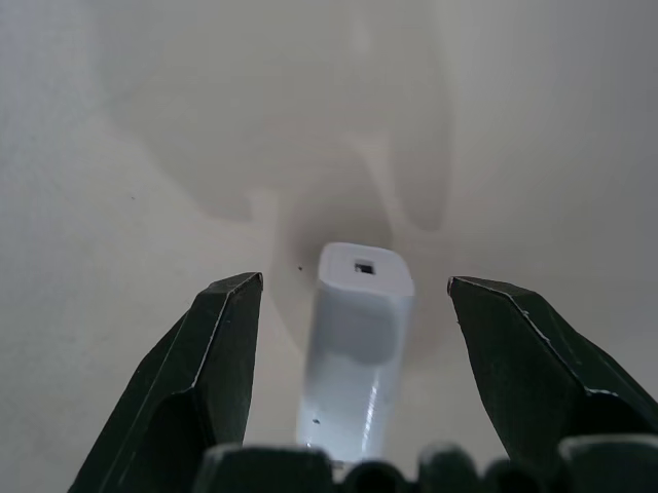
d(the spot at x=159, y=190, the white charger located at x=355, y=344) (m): 0.072
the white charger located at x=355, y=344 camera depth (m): 0.095
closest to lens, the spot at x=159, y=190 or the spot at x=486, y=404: spot at x=486, y=404
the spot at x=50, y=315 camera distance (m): 0.133
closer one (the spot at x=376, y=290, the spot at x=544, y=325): spot at x=544, y=325
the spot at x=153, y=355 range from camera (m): 0.066
